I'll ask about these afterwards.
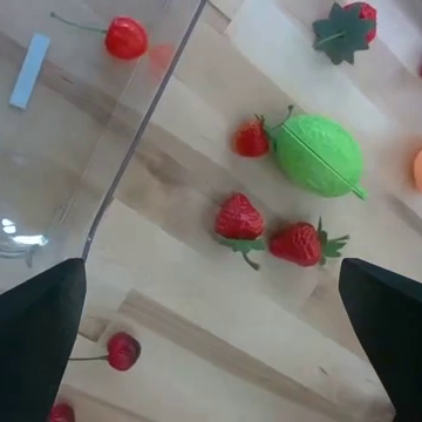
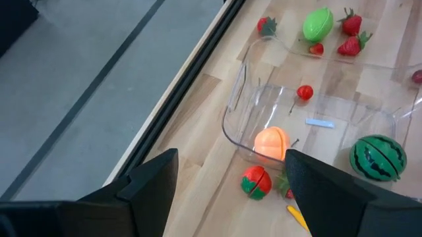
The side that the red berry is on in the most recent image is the right.
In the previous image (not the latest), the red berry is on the left.
